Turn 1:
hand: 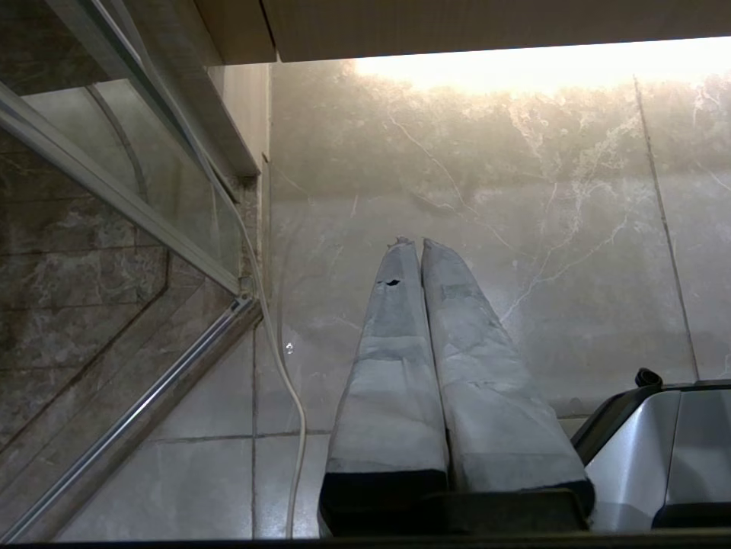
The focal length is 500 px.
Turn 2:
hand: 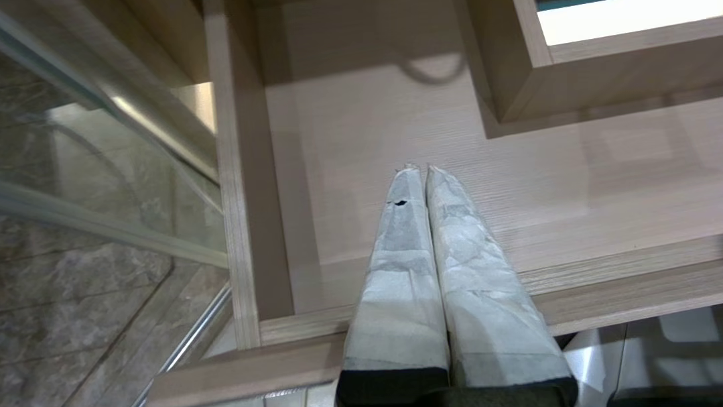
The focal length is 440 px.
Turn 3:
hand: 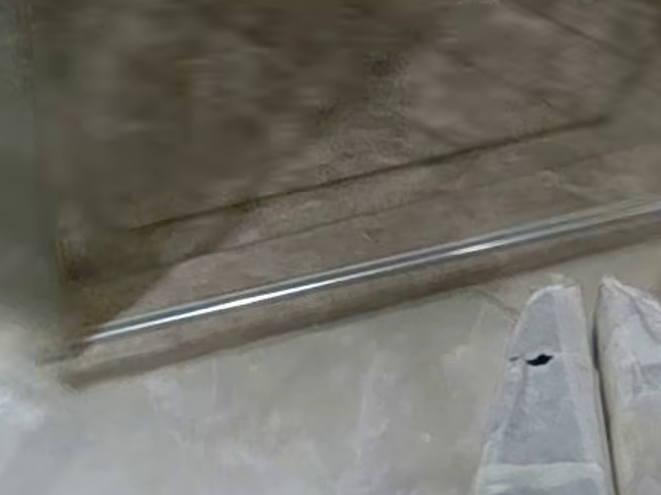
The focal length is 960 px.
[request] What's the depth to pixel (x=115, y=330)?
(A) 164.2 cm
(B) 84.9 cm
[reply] (B) 84.9 cm
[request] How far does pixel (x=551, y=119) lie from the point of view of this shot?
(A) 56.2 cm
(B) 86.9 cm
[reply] (B) 86.9 cm
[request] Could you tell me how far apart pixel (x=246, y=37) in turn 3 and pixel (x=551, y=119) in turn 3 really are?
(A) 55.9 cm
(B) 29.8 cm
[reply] (B) 29.8 cm
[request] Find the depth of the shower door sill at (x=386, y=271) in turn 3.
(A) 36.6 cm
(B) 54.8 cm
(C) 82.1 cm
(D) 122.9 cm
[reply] (C) 82.1 cm
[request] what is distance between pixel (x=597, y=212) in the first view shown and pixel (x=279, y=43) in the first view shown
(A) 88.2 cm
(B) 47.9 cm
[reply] (B) 47.9 cm
